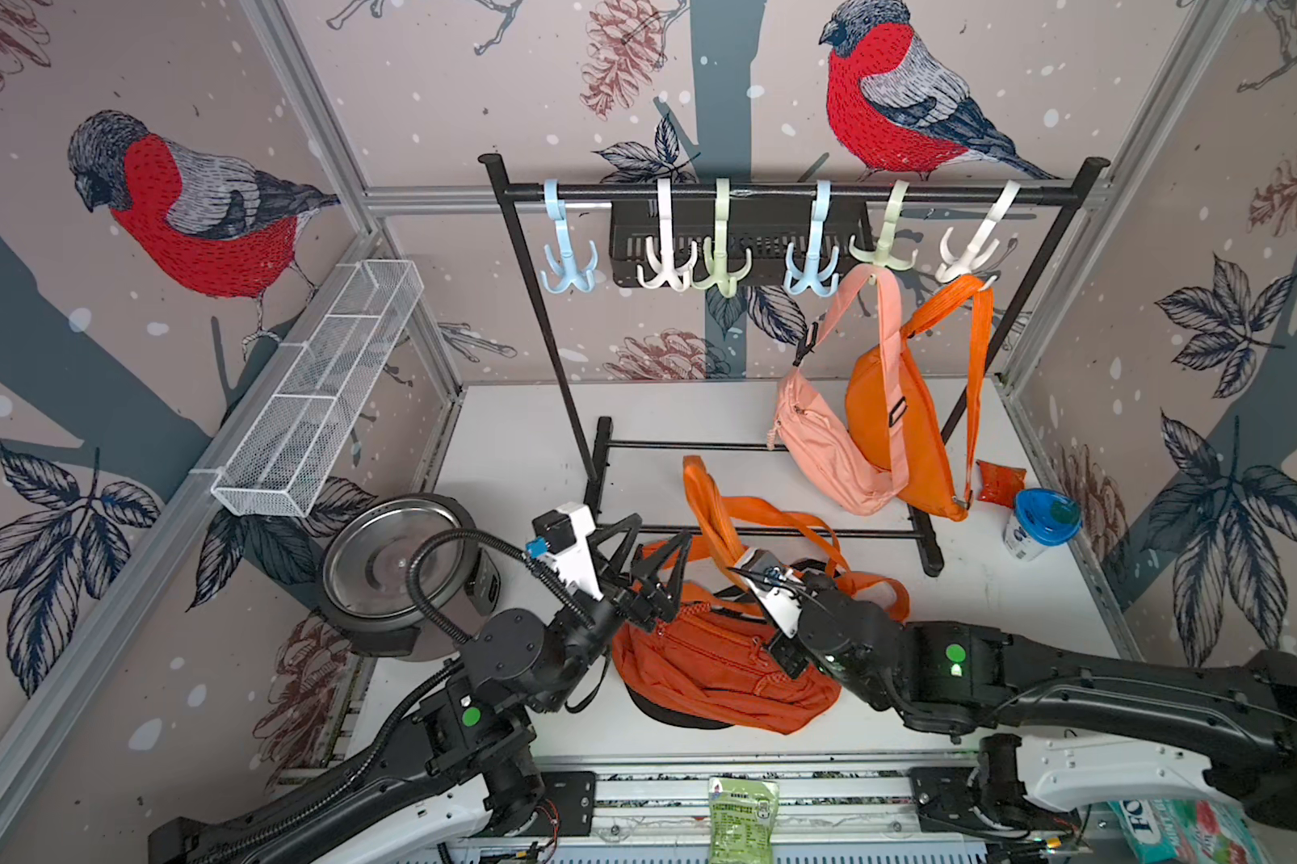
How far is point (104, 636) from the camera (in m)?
0.521
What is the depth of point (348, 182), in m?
0.908
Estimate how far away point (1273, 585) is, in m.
0.669
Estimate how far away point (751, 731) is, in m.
0.763
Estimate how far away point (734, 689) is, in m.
0.787
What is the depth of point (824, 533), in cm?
96.6
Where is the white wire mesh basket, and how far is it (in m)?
(331, 367), 0.825 m
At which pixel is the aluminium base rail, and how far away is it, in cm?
(843, 822), 73.5 cm
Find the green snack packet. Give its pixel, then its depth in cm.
(743, 811), 73.1 cm
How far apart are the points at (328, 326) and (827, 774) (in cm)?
91.6
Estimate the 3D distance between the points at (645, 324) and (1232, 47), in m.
0.949
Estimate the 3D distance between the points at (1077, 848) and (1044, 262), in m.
0.695
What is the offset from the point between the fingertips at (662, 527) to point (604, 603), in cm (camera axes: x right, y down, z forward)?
-5.2, 6.2, -6.7
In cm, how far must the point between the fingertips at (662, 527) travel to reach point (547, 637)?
18.1
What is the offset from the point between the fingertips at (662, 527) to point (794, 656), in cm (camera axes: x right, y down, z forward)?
13.9, 13.1, -1.8
